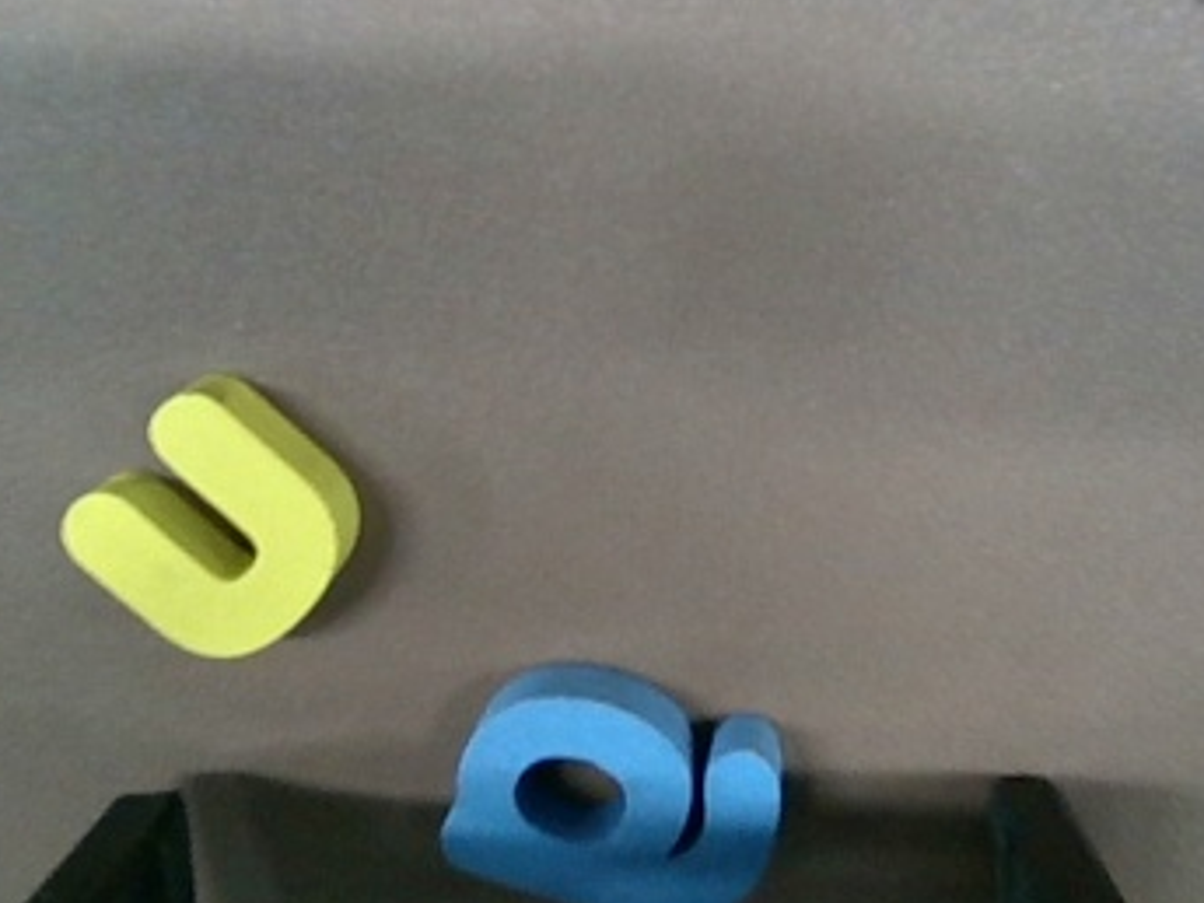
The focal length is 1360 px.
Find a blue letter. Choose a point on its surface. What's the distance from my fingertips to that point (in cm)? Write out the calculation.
Where the fingertips would meet: at (594, 806), depth ≈ 16.4 cm
Blue letter: at (607, 799), depth ≈ 14.5 cm
Forward = object depth - fingertip depth = 14.5 - 16.4 = -1.9 cm
Right of the fingertips ≈ 0.3 cm
Down from the fingertips ≈ -0.8 cm
Total distance = √(forward² + right² + down²) = √((-1.9)² + 0.3² + (-0.8)²) = 2.1 cm
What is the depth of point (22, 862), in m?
0.153
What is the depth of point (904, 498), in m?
0.137
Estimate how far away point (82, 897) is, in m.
0.125
